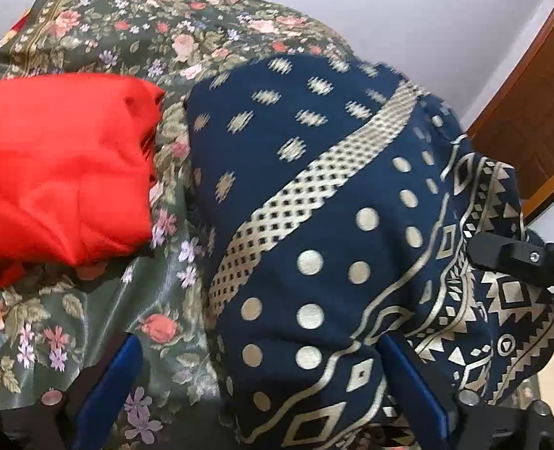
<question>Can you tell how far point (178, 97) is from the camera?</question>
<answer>I'd estimate 28.3 centimeters.</answer>
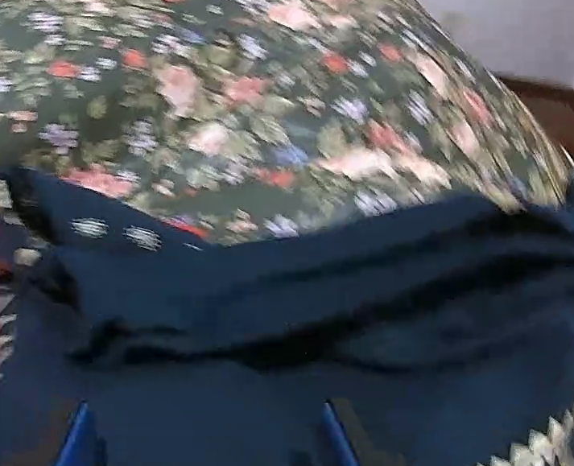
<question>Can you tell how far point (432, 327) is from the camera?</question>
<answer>I'd estimate 16.7 centimeters.</answer>
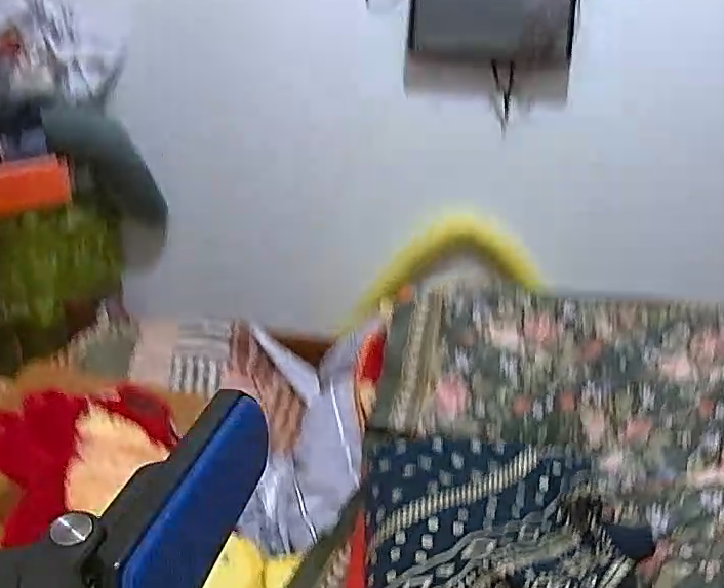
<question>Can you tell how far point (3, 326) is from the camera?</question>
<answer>I'd estimate 147.9 centimeters.</answer>
